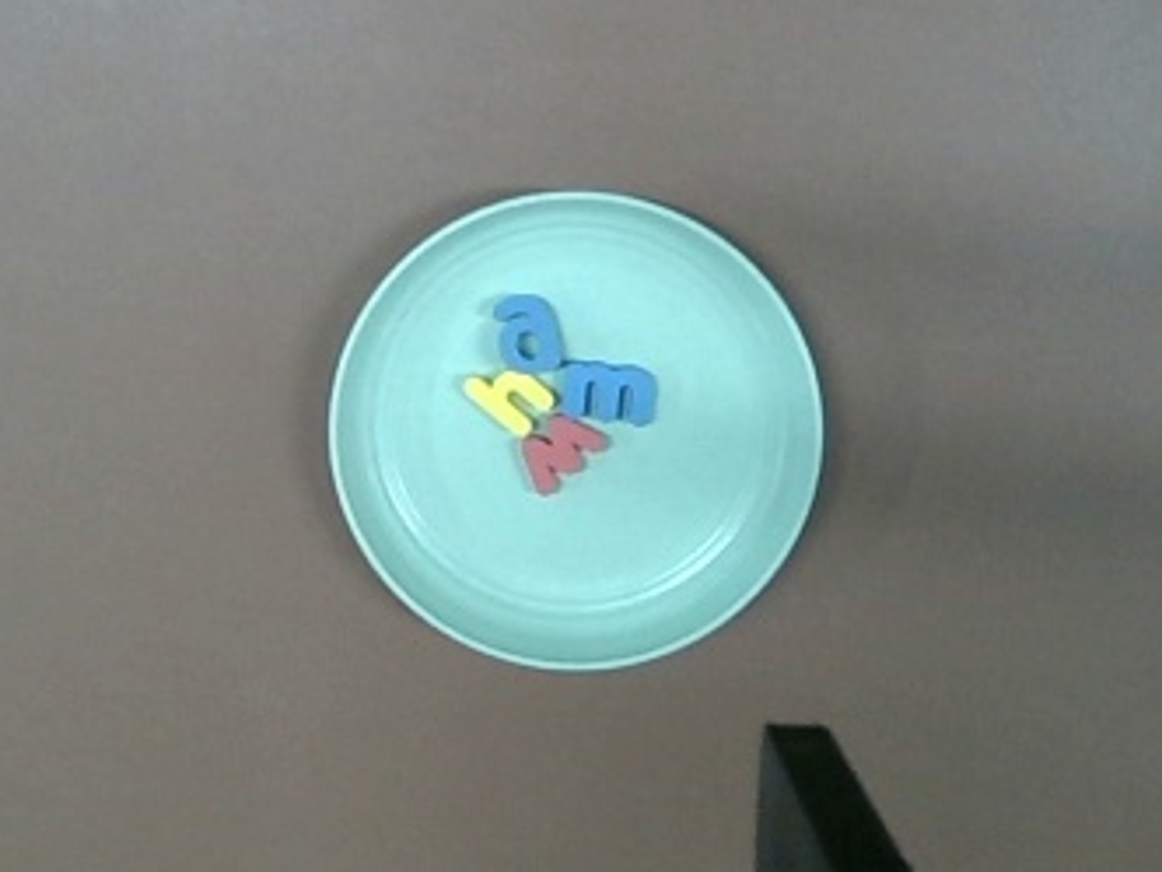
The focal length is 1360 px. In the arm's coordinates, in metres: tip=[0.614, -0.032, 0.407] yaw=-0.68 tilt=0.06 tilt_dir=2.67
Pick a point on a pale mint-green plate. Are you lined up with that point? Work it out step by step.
Pale mint-green plate: pixel (719, 544)
Where the gripper would land: (483, 326)
Gap right in the image ≈ 0.099 m
Gap up in the image ≈ -0.094 m
Image right, in the arm's axes = (cos(yaw), sin(yaw)) = (cos(-0.68), sin(-0.68)) = (0.778, -0.629)
Image up, in the arm's axes = (-sin(yaw), cos(yaw)) = (0.629, 0.778)
Move = gap right × image right + gap up × image up = 0.099 × (0.778, -0.629) + (-0.094) × (0.629, 0.778) = (0.018, -0.135) m
Goal = tip + move = (0.614, -0.032) + (0.018, -0.135) = (0.632, -0.167) m
Length of the move = √(0.018² + (-0.135)²) = 0.136 m
Lined up (within 0.02 m)? 0.136 ≥ 0.02, so no
